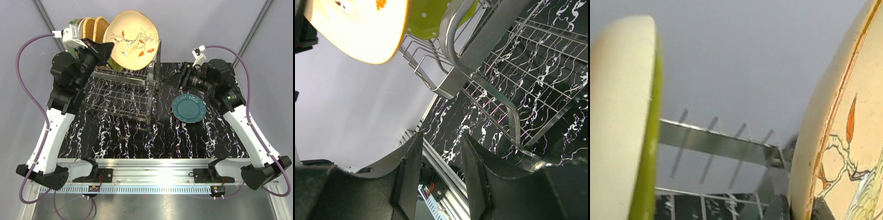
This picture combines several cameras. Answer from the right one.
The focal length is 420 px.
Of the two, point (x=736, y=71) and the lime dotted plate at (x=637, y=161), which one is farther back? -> I think point (x=736, y=71).
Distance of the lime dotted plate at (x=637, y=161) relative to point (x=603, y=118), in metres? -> Around 0.024 m, point to point.
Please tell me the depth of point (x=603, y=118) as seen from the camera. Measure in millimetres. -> Looks like 189 mm.
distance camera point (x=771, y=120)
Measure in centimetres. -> Approximately 78.2 cm.
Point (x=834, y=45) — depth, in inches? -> 27.6 in, roughly.
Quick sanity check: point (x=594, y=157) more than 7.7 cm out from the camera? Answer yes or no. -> Yes
